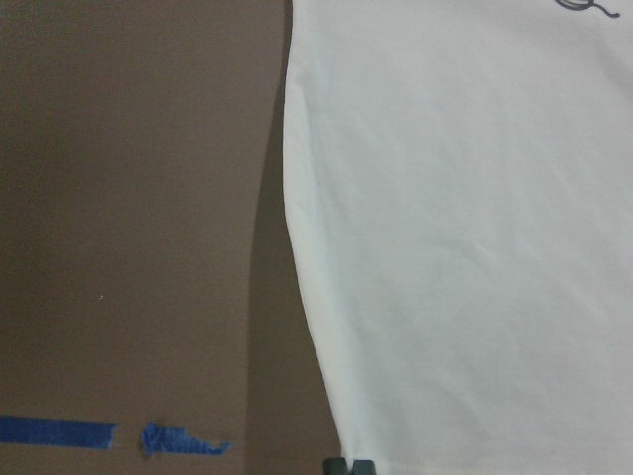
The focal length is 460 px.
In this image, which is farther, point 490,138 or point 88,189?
point 490,138

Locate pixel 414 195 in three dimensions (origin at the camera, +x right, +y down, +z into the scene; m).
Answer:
(0.049, -0.023, 0.233)

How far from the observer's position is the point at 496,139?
247 mm

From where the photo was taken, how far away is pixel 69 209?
207mm

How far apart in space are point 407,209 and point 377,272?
0.036m

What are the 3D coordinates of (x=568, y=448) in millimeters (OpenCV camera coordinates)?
(119, 99, 217)

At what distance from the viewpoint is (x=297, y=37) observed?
0.242 m

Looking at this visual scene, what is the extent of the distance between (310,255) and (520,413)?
12.4 cm

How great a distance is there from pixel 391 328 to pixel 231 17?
177mm

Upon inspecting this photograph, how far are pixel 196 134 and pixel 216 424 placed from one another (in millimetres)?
134

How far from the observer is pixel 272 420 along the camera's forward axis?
20.1 cm

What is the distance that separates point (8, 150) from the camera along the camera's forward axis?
8.20 inches

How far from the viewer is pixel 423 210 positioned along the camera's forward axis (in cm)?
23.2

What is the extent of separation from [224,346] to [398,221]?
0.335ft

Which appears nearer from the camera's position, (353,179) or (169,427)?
(169,427)

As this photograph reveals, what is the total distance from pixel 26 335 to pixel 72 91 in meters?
0.114

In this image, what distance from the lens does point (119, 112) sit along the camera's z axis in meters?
0.220

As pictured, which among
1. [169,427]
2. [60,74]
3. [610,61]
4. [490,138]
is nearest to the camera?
[169,427]

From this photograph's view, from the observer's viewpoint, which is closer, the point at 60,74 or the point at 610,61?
the point at 60,74

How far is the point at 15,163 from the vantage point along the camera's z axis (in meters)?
0.208

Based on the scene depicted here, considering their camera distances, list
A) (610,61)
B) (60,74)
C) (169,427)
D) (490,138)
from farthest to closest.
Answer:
(610,61) > (490,138) > (60,74) > (169,427)

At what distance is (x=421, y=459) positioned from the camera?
0.206 m

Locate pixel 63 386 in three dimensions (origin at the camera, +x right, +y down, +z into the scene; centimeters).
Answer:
(-10.6, 6.1, 19.2)
